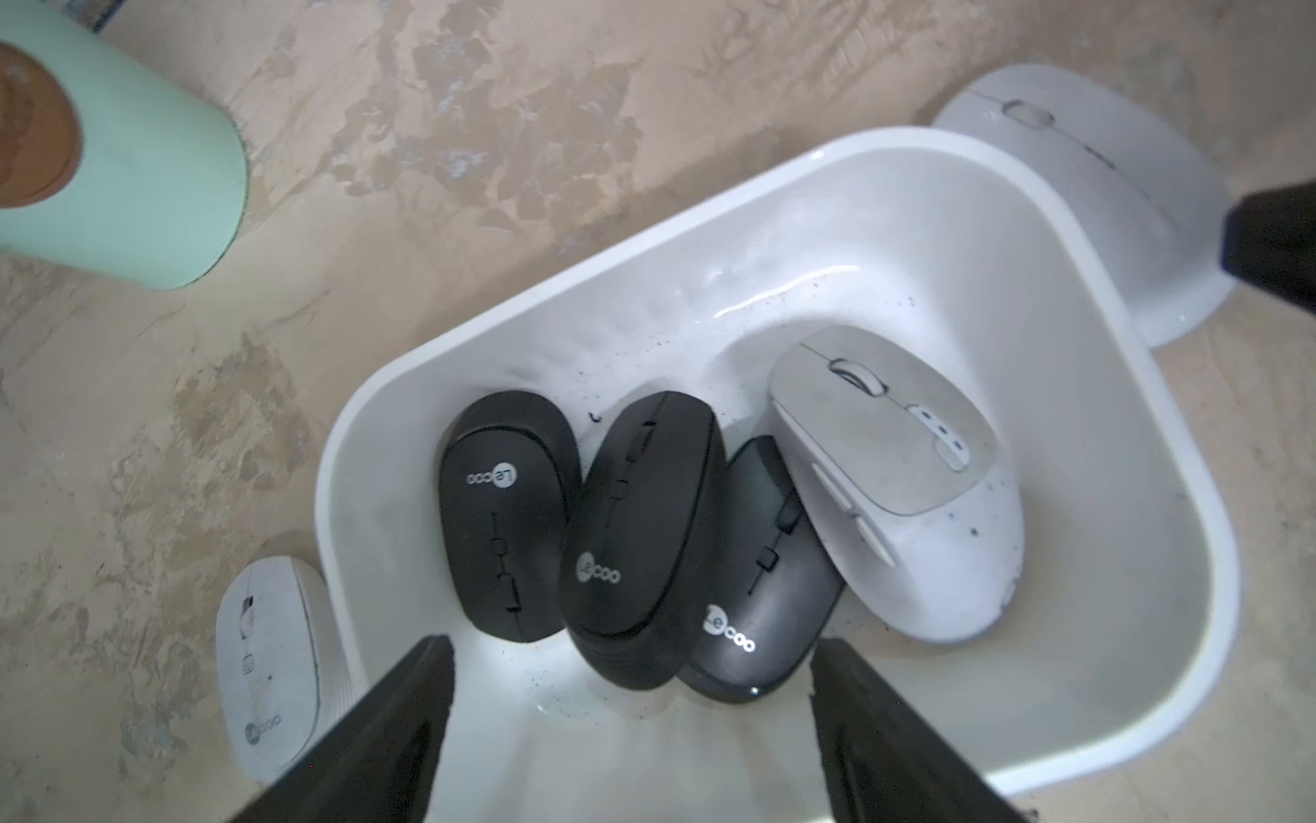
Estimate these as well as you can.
I'm about to grab the black mouse at (646, 518). How wide is it?

52 millimeters

what depth is the black mouse at (646, 518) at

155 millimeters

the depth at the small white mouse at (902, 475)?

137 millimeters

